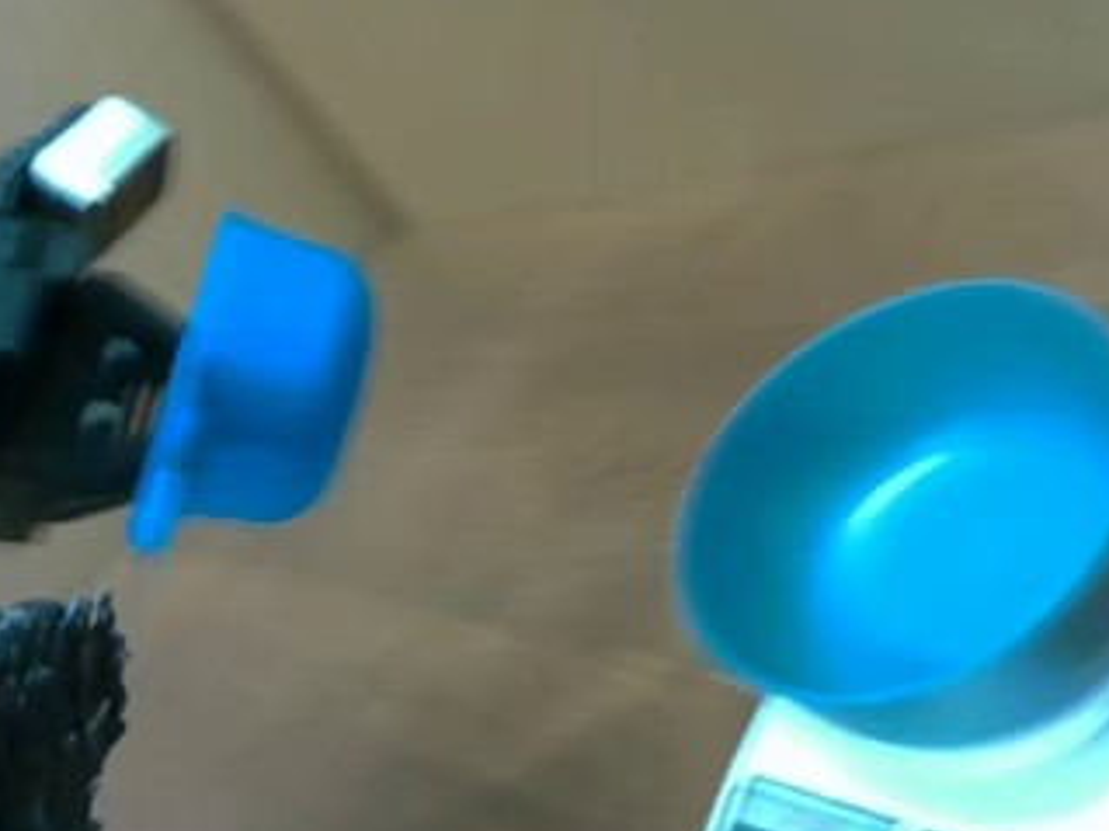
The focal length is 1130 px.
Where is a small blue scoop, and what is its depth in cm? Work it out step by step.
Position in the image: (276, 345)
Edges: (222, 517), (309, 246)
Span in pixels = √((309 − 222)² + (517 − 246)²) = 285 px
Real span ≈ 7.9 cm
Distance = focal length × real span / span in pixels = 1130 × 7.9 / 285 = 31.3 cm
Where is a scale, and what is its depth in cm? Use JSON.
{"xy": [1041, 804], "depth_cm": 34.2}
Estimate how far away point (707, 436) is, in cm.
61.1
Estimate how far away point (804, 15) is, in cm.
69.4
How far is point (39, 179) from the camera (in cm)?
34.7
